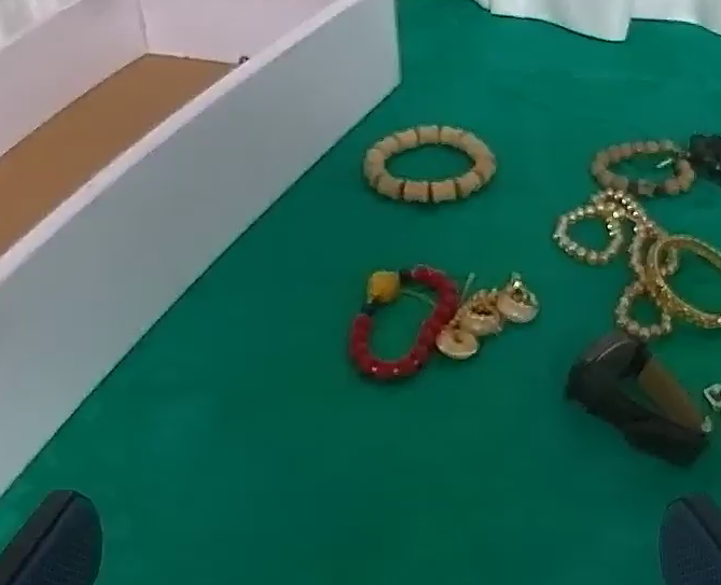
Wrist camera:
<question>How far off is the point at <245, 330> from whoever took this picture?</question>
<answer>37.5 centimeters.</answer>
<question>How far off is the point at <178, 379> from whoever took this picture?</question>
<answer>35.3 centimeters.</answer>
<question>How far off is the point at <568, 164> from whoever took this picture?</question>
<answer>45.4 centimeters.</answer>
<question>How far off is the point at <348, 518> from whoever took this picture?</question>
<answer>28.5 centimeters.</answer>
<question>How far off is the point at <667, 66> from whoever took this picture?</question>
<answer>55.0 centimeters.</answer>
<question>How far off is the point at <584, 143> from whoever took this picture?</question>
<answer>47.0 centimeters.</answer>
